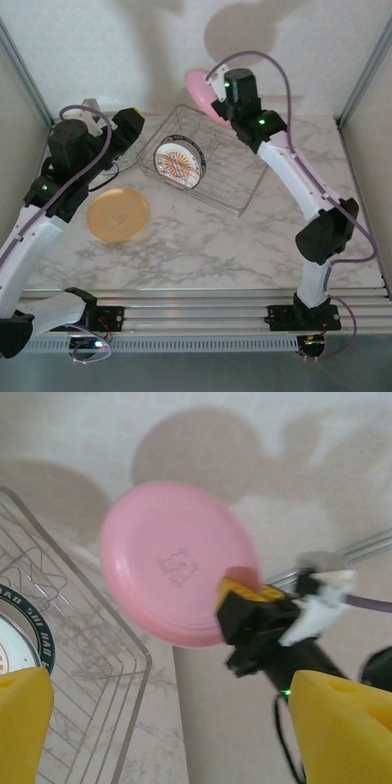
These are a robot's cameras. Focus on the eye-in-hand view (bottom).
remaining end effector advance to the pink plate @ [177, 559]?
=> ~0.270 m
